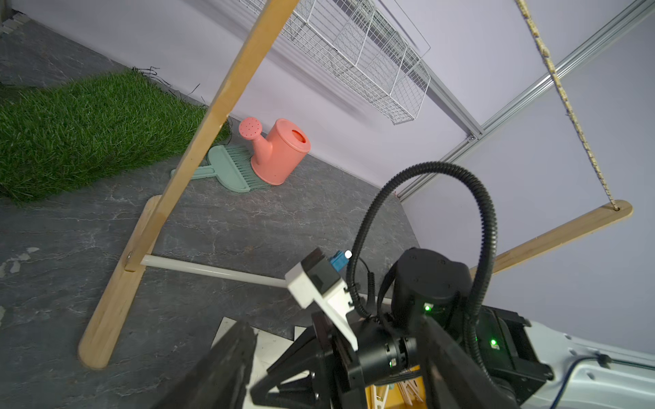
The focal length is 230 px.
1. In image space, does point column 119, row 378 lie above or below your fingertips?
Below.
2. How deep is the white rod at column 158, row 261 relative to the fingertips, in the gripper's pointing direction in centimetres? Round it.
About 19cm.
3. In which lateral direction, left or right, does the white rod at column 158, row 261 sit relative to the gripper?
Left.
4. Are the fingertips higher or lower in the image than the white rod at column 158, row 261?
Lower.
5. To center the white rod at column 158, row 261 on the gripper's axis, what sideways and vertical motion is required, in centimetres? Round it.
Left by 24cm, then down by 13cm.
